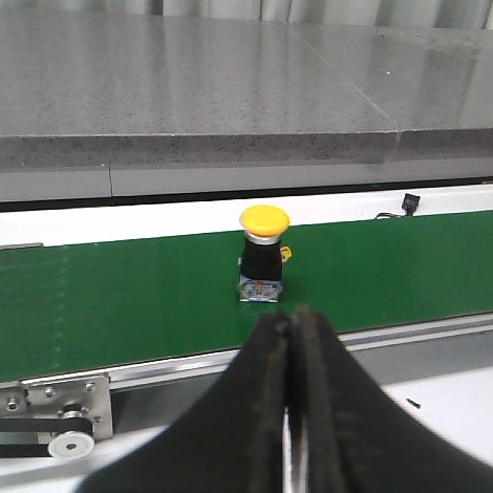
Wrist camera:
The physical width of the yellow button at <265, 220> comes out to 1.5 inches.
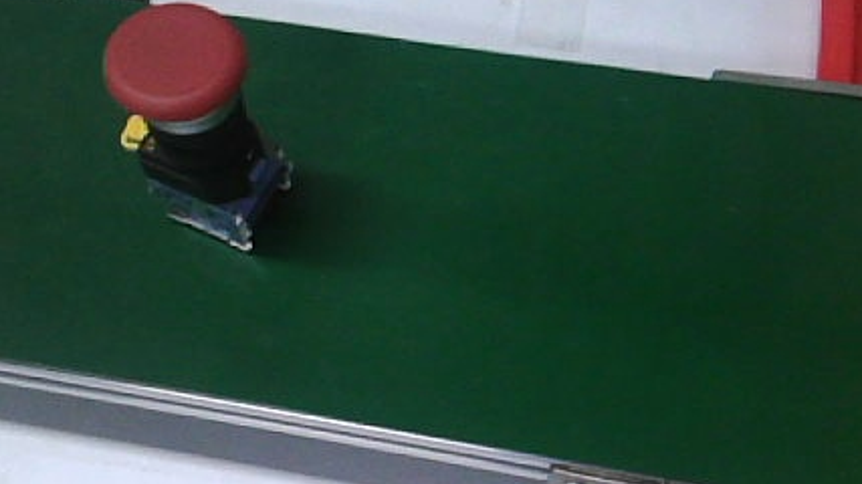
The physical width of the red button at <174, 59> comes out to 1.5 inches.
